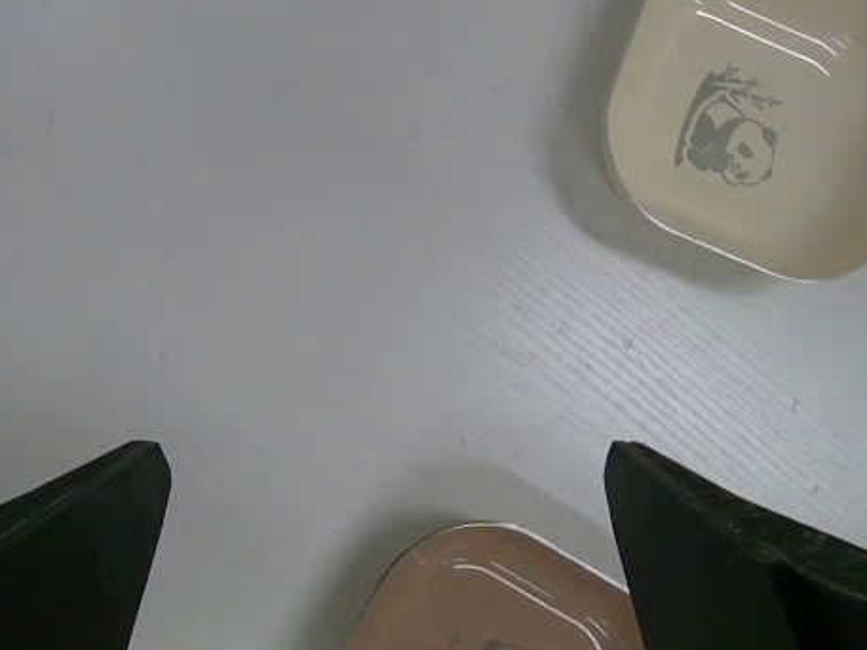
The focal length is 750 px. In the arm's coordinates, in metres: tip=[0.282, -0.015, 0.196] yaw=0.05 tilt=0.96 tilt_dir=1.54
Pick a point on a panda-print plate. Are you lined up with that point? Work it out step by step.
Panda-print plate: pixel (776, 86)
Spot straight below the gripper: (353, 441)
Gap right in the image: about 0.204 m
Gap up in the image: about 0.167 m
Image right, in the arm's axes = (cos(yaw), sin(yaw)) = (cos(0.05), sin(0.05)) = (0.999, 0.050)
Image up, in the arm's axes = (-sin(yaw), cos(yaw)) = (-0.050, 0.999)
Move = gap right * image right + gap up * image up = 0.204 * (0.999, 0.050) + 0.167 * (-0.050, 0.999) = (0.195, 0.177) m
Goal = tip + move = (0.282, -0.015) + (0.195, 0.177) = (0.477, 0.162) m
Distance to move = sqrt(0.195^2 + 0.177^2) = 0.263 m
Lined up (within 0.02 m)? 0.263 >= 0.02, so no
